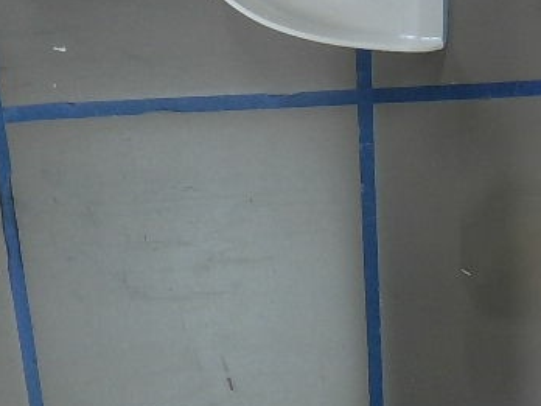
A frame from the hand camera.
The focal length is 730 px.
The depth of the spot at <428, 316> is forty-nine centimetres.
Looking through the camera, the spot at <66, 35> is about forty-eight centimetres away.
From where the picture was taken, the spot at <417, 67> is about forty-six centimetres away.
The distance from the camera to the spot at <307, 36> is forty-three centimetres.
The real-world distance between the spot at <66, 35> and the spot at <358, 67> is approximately nineteen centimetres.
